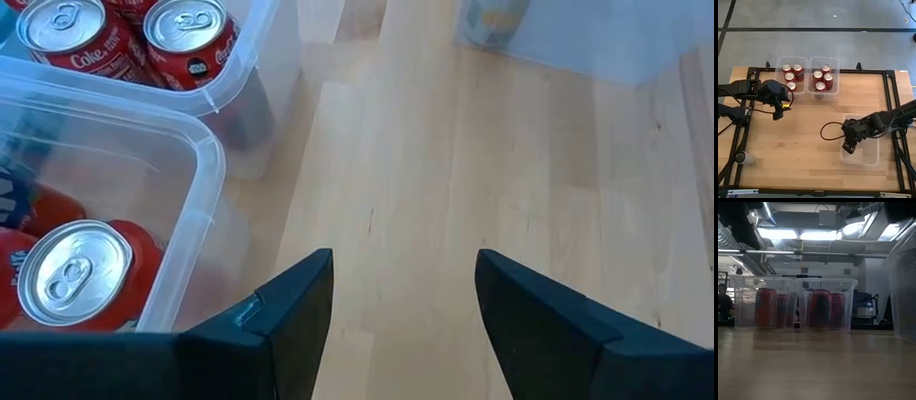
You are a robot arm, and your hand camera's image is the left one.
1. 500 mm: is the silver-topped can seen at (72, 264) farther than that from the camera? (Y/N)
N
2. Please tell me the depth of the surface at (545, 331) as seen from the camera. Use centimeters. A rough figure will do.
7
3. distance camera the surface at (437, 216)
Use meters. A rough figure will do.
0.33
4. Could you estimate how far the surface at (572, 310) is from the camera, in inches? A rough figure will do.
3
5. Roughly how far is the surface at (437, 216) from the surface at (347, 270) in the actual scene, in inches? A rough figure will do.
4
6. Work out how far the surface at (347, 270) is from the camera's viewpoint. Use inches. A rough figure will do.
12
